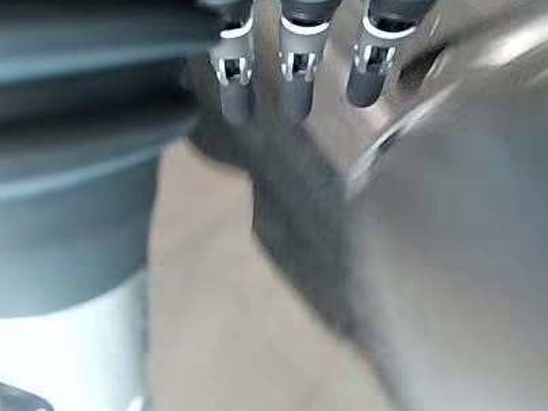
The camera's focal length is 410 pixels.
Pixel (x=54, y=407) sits 8.1 cm from the camera.
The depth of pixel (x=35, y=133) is 5.2 cm.
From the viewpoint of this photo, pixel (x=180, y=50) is 5.8 cm away.
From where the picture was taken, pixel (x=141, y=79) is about 6.0 cm away.
